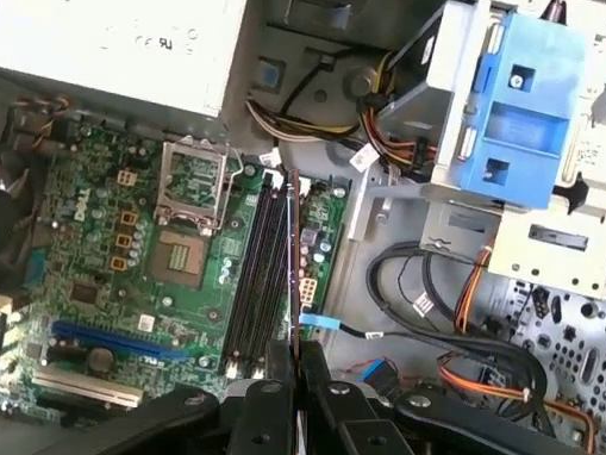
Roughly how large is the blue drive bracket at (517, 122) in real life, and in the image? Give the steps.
Real size ≈ 8.2 cm
Opposite edges: (497, 198), (544, 21)
Size in the image = √((544 - 497)² + (198 - 21)²) = 183 px
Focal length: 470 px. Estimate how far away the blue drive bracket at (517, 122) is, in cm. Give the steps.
Distance from the camera = focal length · real size / size in the image = 470 · 8.2 / 183 = 21.1 cm
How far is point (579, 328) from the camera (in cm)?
29.5
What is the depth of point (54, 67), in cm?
22.3
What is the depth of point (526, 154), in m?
0.21
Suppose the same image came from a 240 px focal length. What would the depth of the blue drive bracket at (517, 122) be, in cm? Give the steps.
Distance from the camera = focal length · real size / size in the image = 240 · 8.2 / 183 = 10.8 cm
